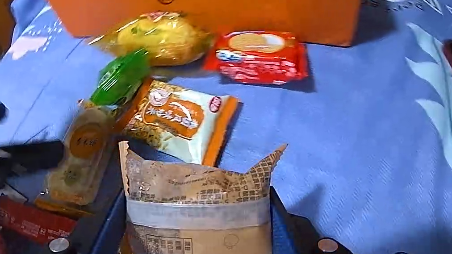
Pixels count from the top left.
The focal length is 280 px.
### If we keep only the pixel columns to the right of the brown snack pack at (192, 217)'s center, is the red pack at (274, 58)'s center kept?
Yes.

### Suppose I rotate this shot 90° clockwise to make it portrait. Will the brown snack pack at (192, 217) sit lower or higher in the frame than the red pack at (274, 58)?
Higher.

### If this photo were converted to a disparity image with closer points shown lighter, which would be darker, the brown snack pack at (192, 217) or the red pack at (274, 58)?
The red pack.

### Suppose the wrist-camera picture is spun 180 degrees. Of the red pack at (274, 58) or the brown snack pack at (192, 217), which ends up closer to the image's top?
The brown snack pack.

